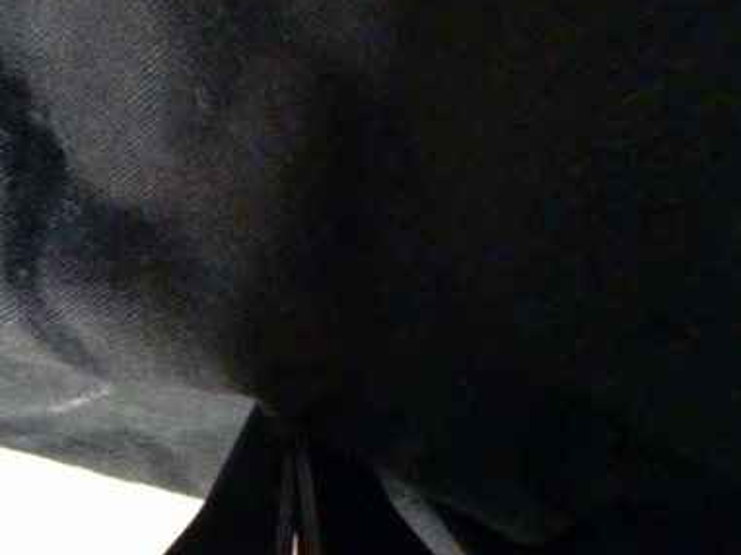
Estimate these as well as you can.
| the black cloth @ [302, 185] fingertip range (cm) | 3.9 |
